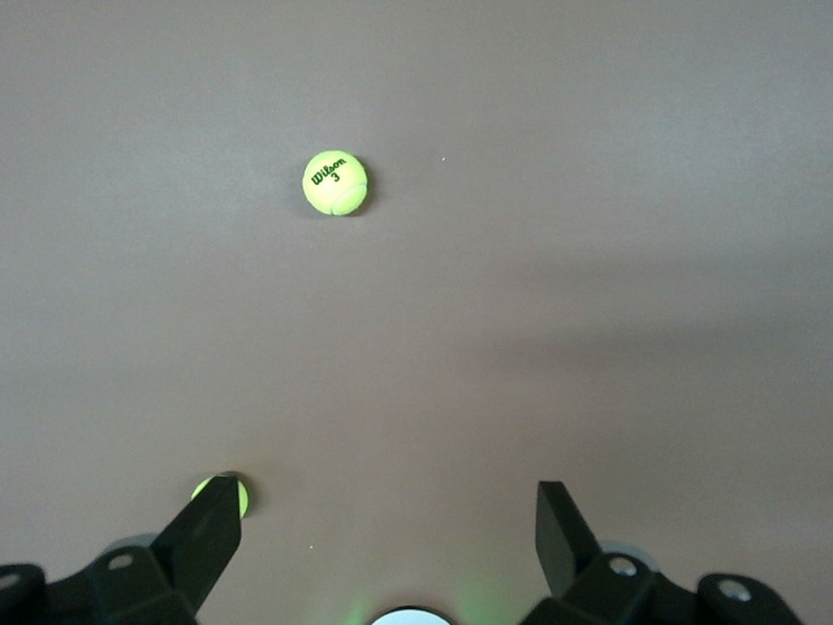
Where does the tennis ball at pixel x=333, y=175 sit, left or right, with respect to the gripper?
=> Left
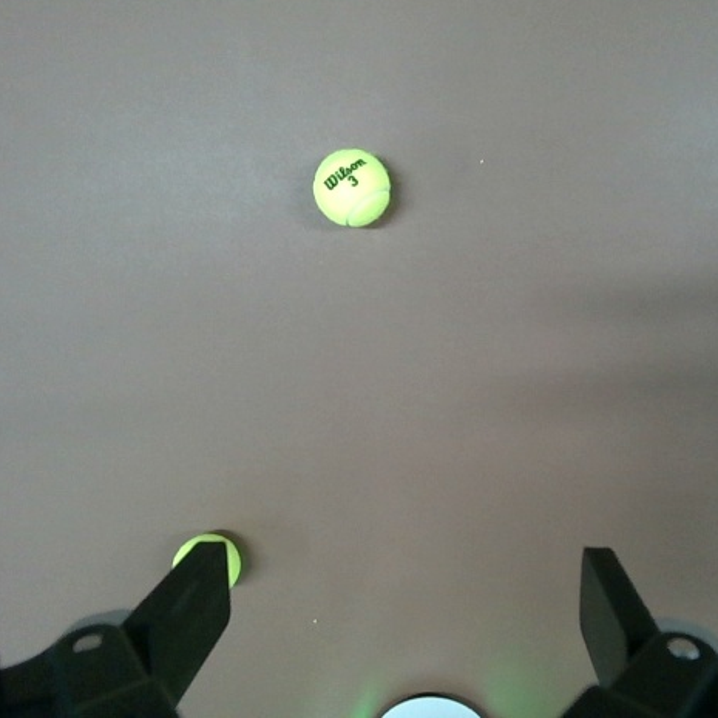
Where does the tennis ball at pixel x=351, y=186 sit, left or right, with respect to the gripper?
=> Left
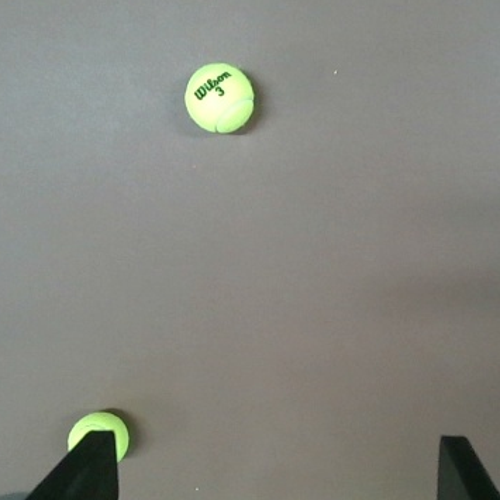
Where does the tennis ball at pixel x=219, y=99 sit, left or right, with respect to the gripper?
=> Left
